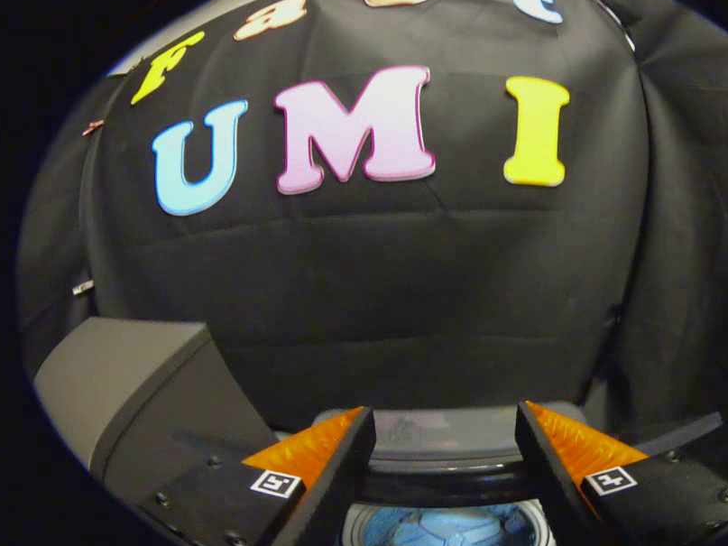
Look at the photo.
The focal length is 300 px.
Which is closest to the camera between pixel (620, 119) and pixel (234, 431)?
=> Pixel (234, 431).
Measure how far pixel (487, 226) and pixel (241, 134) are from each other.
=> 25.6 inches.
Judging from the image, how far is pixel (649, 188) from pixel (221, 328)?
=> 49.2 inches.
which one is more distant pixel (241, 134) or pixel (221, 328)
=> Pixel (221, 328).
